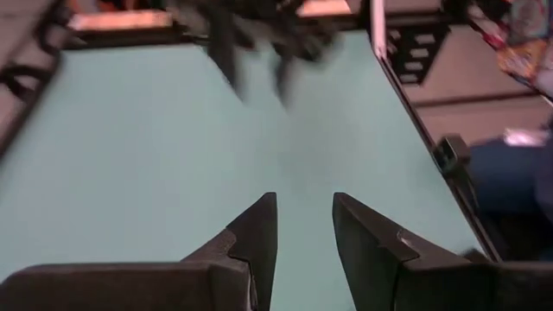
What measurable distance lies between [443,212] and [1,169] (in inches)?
28.49

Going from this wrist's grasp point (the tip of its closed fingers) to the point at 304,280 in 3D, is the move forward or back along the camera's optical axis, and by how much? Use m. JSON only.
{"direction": "forward", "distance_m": 0.271}

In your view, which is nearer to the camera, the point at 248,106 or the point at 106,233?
the point at 106,233

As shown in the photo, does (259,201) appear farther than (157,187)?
No

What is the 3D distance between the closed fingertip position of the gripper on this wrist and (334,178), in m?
0.382

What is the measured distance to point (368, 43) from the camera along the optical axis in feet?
2.478

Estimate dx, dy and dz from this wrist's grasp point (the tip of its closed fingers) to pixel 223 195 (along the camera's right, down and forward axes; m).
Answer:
(-0.100, 0.043, 0.341)

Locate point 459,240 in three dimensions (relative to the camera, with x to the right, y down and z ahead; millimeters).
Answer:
(268, 124, 411)

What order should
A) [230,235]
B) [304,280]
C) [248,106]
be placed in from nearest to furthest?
[230,235] < [304,280] < [248,106]

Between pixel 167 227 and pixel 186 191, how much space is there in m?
0.064

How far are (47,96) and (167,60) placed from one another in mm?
254

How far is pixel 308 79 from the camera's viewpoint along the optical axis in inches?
25.49

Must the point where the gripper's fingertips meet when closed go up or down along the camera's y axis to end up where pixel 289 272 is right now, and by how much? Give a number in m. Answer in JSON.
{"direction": "down", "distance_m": 0.140}

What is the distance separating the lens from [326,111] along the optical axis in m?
0.583

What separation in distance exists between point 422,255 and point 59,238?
0.493 metres

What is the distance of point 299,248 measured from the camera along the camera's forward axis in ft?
1.328

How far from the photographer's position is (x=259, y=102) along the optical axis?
0.591 metres

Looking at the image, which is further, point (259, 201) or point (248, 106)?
point (248, 106)

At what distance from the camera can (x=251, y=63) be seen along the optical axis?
0.679 meters

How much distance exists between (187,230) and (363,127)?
14.83 inches

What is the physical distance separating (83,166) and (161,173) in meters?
0.134

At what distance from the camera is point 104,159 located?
0.481 metres

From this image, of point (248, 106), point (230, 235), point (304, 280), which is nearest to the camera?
point (230, 235)

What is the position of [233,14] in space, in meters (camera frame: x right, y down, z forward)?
(-0.042, -0.134, 0.260)

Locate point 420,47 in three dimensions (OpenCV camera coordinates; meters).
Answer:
(0.428, -0.333, 0.837)

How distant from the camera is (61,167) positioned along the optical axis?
1.528 feet

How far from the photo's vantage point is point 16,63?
0.573 m
